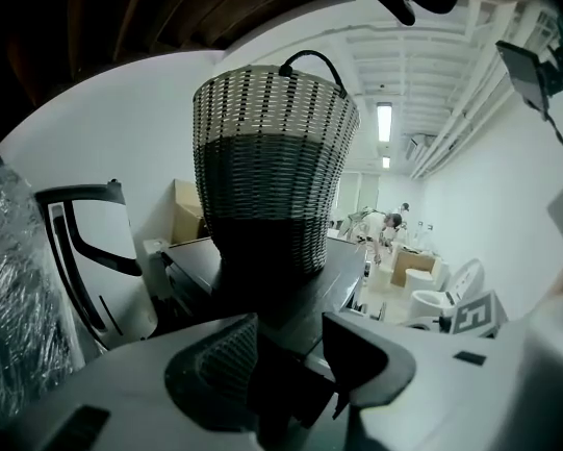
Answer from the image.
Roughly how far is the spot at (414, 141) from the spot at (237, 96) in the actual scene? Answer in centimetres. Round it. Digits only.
342
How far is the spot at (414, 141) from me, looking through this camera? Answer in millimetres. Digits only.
2147
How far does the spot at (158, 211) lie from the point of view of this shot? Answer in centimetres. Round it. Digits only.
107
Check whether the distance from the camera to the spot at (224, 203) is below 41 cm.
Yes
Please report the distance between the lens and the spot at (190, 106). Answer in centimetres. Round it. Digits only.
111
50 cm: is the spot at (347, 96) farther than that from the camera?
No
